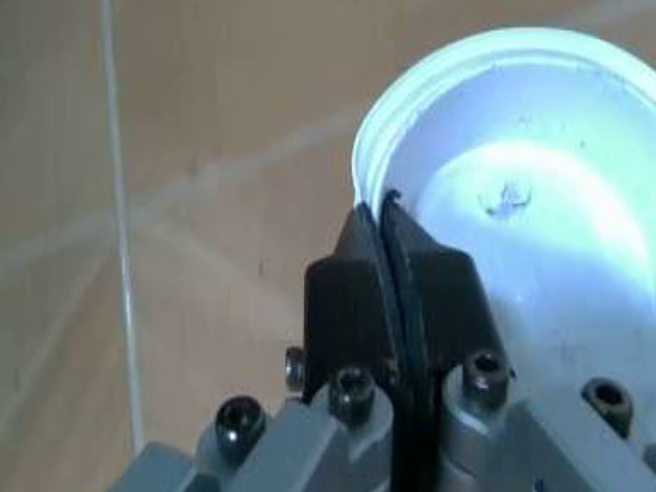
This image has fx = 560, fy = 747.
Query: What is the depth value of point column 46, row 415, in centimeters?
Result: About 16.1 cm.
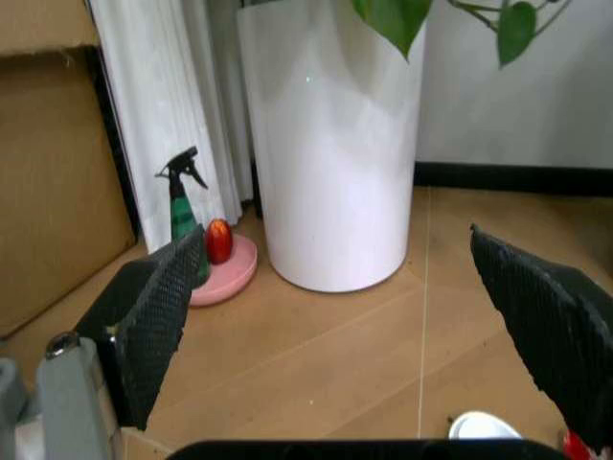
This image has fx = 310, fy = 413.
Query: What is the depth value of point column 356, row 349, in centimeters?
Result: About 52.8 cm.
